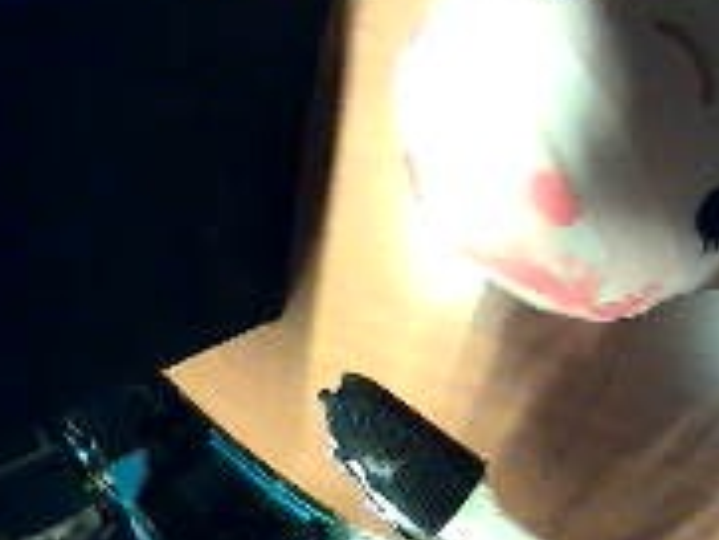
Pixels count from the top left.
What is the depth value of pixel (133, 355)? From the viewpoint of this photo, pixel (133, 355) is 4in away.
Is pixel (160, 506) located more distant from the camera compared to pixel (264, 363)? True or false? true
Quick one: depth of pixel (470, 434)? Pixel (470, 434) sits 6in from the camera.
Distance of pixel (133, 355) relative to pixel (470, 434)? The distance separating pixel (470, 434) and pixel (133, 355) is roughly 7in.
please estimate depth for pixel (530, 363) Pixel (530, 363) has a depth from the camera of 5in.
So how far away from us is pixel (113, 232) in this picture? The depth of pixel (113, 232) is 3in.
Depth to pixel (466, 359), please. Relative to the camera, pixel (466, 359) sits at a depth of 6in.
